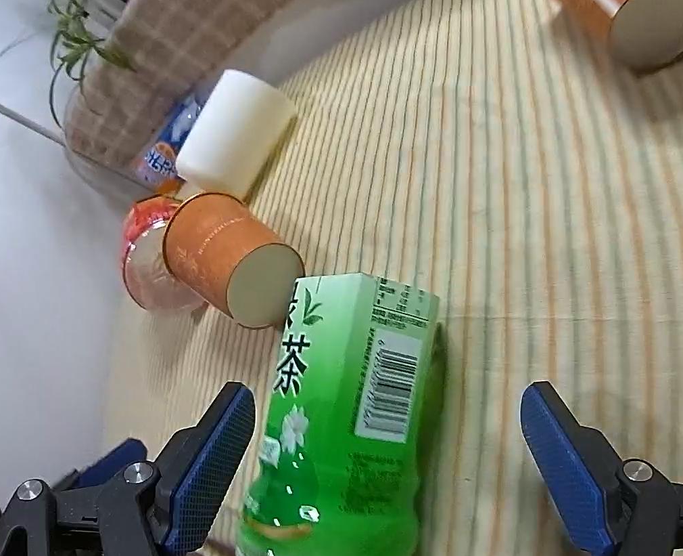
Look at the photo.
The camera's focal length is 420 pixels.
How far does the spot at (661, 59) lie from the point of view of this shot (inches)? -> 4.8 in.
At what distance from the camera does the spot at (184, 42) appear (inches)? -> 14.5 in.
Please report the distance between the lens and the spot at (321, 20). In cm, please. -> 34.0 cm.
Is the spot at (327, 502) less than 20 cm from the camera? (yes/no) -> Yes.
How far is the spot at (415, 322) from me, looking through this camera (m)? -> 0.138 m.
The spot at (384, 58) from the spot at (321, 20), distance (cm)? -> 11.3 cm.
